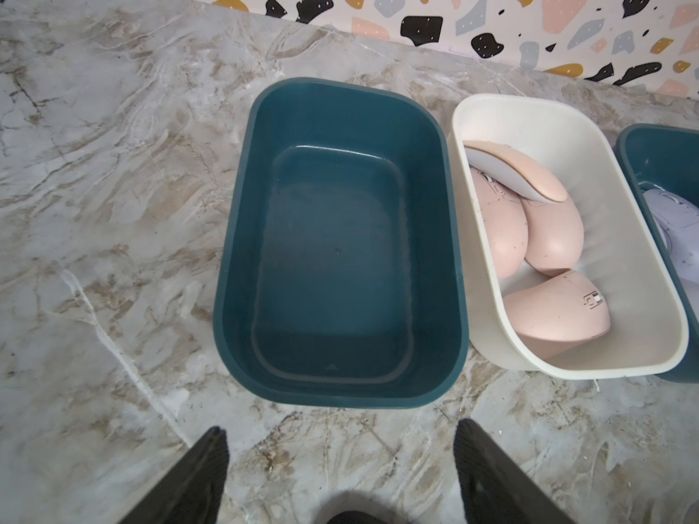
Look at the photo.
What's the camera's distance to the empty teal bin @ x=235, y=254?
Around 191 mm.
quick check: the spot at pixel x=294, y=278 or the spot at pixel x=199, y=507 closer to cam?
That's the spot at pixel x=199, y=507.
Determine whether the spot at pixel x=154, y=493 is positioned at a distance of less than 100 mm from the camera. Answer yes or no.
Yes.
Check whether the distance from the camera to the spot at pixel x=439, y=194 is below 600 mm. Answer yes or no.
Yes.
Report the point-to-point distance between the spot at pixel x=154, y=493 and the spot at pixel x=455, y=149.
Close to 273 mm.
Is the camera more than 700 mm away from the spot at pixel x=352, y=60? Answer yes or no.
No.
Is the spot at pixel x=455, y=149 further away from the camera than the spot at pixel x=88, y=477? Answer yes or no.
Yes.
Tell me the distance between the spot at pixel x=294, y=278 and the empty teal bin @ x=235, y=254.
Somewhere around 67 mm.
